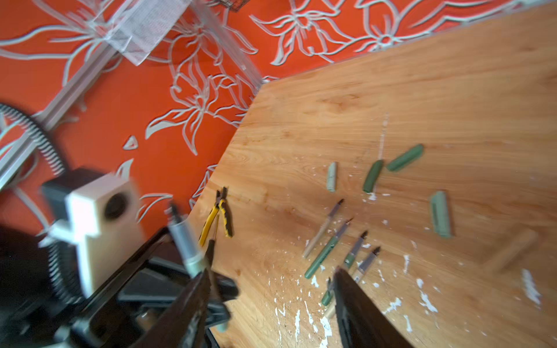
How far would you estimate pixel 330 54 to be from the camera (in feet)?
1.993

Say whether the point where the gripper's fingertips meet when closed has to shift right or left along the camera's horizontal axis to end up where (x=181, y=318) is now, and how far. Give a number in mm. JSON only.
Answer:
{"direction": "left", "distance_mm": 30}

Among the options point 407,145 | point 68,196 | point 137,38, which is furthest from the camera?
point 137,38

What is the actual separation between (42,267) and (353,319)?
0.243 metres

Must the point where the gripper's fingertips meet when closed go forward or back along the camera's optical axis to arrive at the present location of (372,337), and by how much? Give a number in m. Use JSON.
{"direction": "back", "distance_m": 0.034}

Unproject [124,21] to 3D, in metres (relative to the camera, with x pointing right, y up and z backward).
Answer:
(-0.330, 0.306, -0.435)

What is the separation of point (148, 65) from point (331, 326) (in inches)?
30.31

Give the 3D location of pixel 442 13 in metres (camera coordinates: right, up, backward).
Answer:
(0.355, 0.302, -0.406)

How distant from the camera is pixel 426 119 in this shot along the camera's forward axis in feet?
1.107

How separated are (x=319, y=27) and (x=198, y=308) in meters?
0.662

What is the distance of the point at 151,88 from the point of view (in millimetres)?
620

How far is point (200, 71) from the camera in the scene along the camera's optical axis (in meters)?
0.715

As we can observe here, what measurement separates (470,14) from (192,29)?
753 mm

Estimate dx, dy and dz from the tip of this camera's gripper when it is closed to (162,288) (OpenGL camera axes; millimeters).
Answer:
(-81, -34, -51)

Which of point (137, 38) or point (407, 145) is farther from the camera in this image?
point (137, 38)

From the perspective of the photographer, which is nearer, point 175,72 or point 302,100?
point 302,100

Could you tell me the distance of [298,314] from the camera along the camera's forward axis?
31.4 cm

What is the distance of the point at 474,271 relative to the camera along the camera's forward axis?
8.73 inches

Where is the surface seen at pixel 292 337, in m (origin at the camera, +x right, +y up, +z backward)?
(0.032, -0.247, -0.303)

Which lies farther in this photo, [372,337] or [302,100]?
[302,100]

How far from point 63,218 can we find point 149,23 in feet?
1.781

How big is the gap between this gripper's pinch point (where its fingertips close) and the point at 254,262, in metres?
0.353

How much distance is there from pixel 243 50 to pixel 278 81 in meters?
0.182

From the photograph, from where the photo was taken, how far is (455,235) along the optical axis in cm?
24.5

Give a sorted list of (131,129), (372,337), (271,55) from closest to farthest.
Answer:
(372,337) → (131,129) → (271,55)

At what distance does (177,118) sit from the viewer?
0.679 m

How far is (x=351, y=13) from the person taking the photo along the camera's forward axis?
0.488 m
